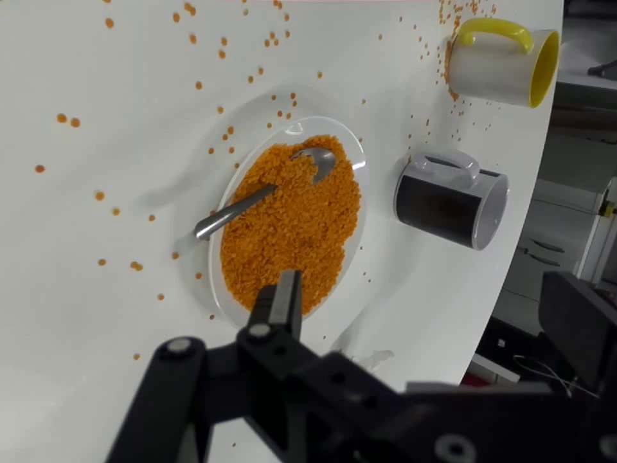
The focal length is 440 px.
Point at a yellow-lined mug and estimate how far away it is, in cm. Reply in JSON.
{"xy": [493, 71], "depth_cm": 47.6}
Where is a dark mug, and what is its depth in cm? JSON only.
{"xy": [442, 199], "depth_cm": 46.8}
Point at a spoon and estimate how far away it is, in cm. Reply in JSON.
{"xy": [240, 209], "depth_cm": 30.0}
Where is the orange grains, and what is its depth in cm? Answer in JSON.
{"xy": [288, 237], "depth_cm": 36.1}
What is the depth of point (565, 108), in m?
2.735
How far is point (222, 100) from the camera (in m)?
0.284
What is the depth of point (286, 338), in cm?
11.1
